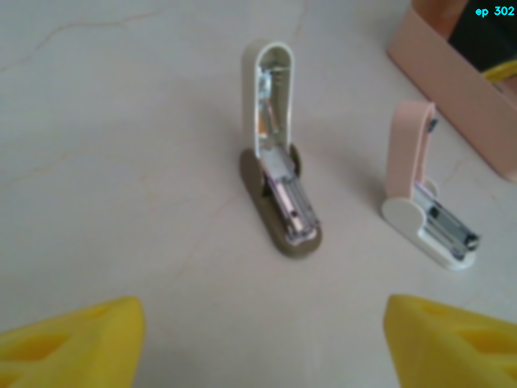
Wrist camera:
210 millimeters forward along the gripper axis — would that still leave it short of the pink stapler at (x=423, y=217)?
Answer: nope
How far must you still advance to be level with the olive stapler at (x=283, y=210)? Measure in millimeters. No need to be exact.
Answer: 78 millimeters
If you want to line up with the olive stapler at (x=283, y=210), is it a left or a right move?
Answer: right
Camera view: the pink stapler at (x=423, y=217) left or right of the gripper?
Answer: right
